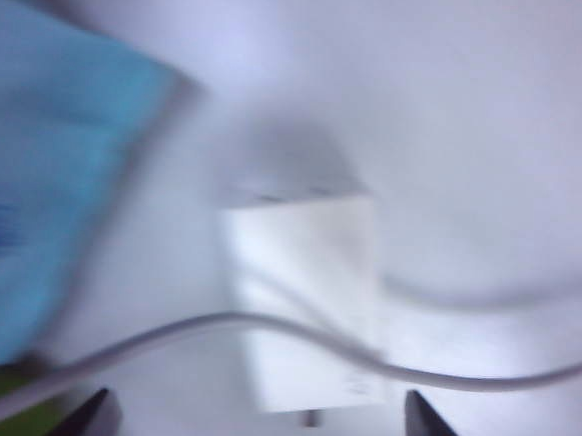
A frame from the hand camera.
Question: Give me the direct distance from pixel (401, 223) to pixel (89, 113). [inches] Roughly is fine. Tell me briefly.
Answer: The straight-line distance between pixel (401, 223) and pixel (89, 113) is 4 inches.

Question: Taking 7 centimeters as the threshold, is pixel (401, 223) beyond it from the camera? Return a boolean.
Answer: True

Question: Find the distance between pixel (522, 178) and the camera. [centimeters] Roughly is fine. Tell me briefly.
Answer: Pixel (522, 178) lies at roughly 16 centimeters from the camera.

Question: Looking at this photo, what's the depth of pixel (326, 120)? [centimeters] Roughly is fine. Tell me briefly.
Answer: The depth of pixel (326, 120) is 16 centimeters.

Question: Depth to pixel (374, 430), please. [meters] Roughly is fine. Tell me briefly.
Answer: Pixel (374, 430) lies at roughly 0.19 meters from the camera.

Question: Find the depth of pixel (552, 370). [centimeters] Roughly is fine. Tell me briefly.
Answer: The range from the camera to pixel (552, 370) is 18 centimeters.

